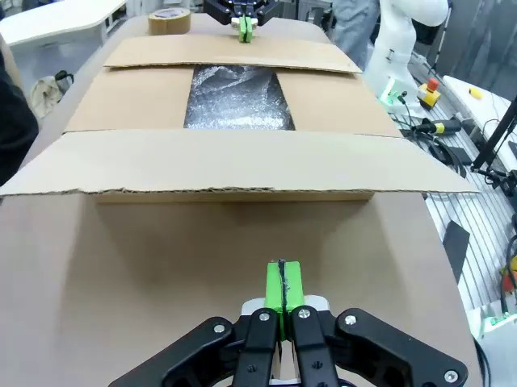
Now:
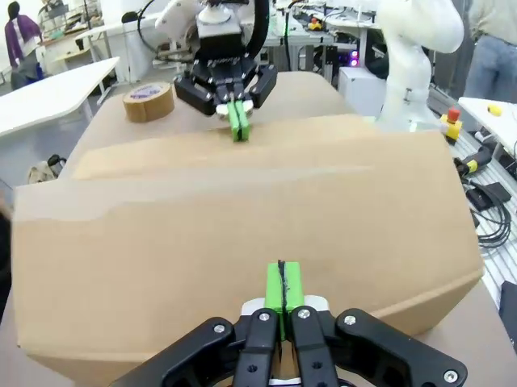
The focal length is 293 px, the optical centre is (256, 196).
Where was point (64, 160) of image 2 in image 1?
[71, 76]
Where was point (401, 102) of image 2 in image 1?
[383, 60]
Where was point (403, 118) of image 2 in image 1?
[383, 74]
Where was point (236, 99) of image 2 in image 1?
[246, 15]
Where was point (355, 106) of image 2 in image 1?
hidden
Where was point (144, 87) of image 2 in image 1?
[166, 10]
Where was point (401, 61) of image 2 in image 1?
[389, 26]
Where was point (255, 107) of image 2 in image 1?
[259, 25]
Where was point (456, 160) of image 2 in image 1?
[425, 119]
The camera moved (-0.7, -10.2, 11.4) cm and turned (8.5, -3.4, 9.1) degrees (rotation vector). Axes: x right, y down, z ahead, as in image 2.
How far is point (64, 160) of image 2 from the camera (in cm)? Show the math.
In image 1: (71, 76)
Lens distortion: too large to triangulate
Depth ≈ 118.6 cm
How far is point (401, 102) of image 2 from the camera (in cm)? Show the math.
In image 1: (383, 60)
Lens distortion: too large to triangulate
Depth ≈ 63.6 cm
